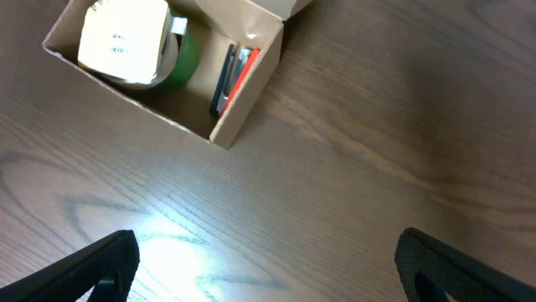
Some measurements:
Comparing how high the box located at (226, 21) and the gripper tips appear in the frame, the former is higher.
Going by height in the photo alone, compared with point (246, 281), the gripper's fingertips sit higher.
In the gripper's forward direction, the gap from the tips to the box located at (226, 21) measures 28 cm.
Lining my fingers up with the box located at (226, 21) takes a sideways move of 5 cm to the left.
